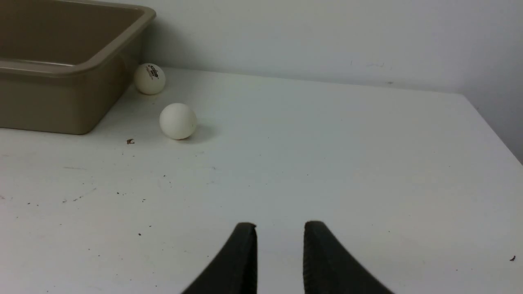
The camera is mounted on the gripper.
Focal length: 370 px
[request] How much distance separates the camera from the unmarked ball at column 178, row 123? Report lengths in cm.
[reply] I'd say 40.8 centimetres.
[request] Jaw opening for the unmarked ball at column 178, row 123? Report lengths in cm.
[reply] I'd estimate 4.0 centimetres.
